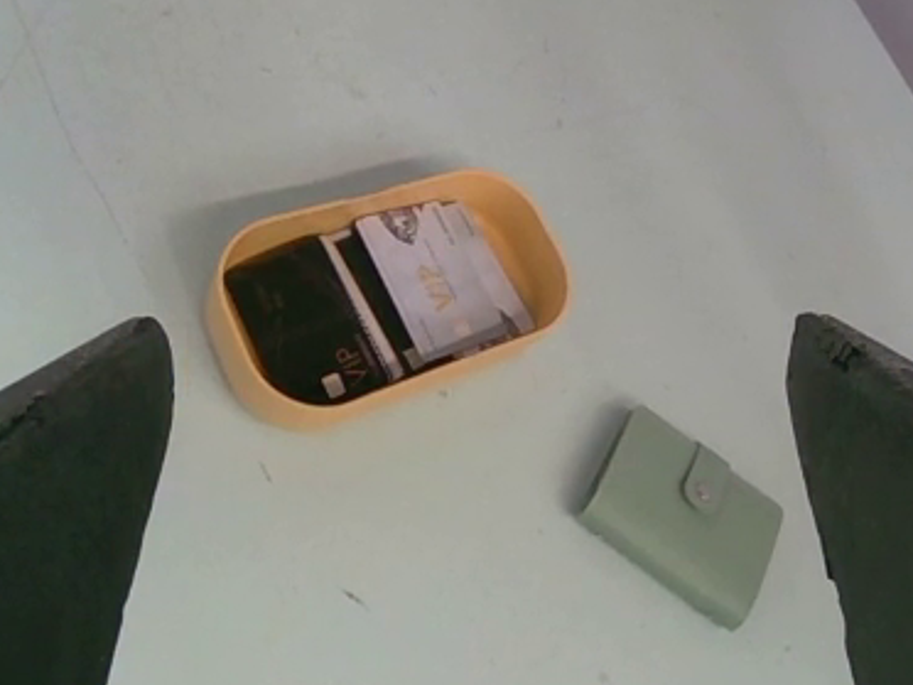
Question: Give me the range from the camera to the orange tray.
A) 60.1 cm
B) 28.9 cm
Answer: A) 60.1 cm

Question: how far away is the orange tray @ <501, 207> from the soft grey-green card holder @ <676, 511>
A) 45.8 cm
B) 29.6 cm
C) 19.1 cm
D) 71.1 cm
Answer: C) 19.1 cm

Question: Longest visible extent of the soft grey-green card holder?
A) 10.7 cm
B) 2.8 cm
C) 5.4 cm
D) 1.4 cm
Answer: A) 10.7 cm

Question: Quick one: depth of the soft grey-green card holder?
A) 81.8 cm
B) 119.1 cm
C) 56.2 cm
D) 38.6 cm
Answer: C) 56.2 cm

